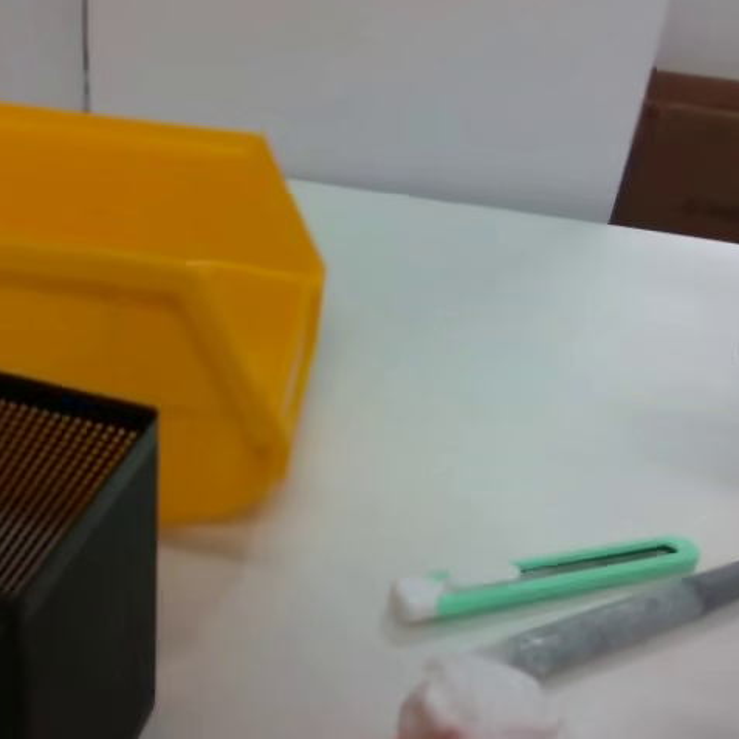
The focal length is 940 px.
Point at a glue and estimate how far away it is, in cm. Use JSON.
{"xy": [634, 620], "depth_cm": 32.7}
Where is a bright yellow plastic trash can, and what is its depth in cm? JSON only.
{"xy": [58, 288], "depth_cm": 30.8}
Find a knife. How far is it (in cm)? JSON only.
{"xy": [547, 578], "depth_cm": 34.7}
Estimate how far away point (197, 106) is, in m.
0.72
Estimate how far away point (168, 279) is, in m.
0.30
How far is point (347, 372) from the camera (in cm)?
47.6
